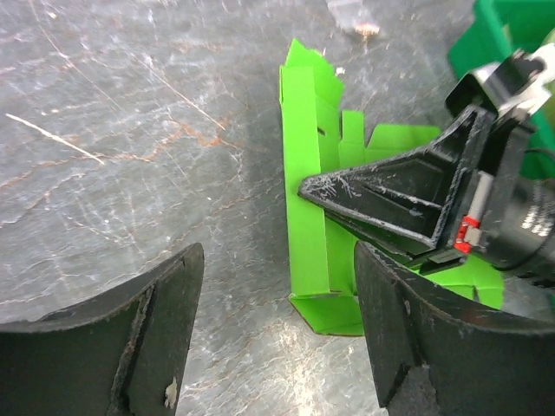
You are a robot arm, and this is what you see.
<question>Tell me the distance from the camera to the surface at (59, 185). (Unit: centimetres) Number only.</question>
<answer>22.2</answer>
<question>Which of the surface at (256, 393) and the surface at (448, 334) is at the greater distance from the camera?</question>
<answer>surface at (256, 393)</answer>
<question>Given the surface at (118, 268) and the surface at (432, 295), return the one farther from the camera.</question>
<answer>surface at (118, 268)</answer>
